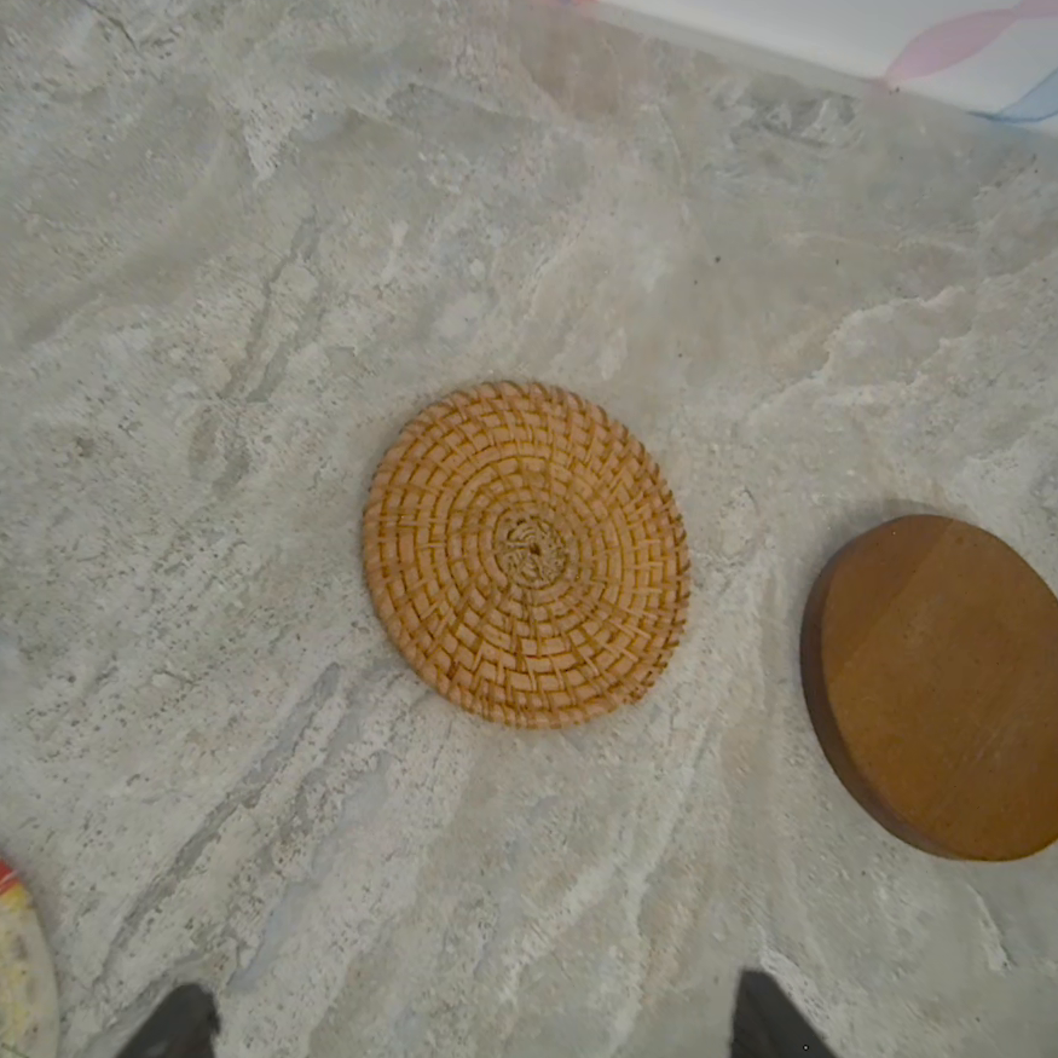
> Set the gripper width for the tan rattan coaster at column 522, row 518: how wide is it?
It's about 10.5 centimetres across.
> Estimate the distance from the camera to the tan rattan coaster at column 522, row 518.
I'd estimate 25.8 centimetres.
> Where along the depth axis is the plain brown disc at column 942, row 658, counting from the camera?
Estimated at 27.3 centimetres.
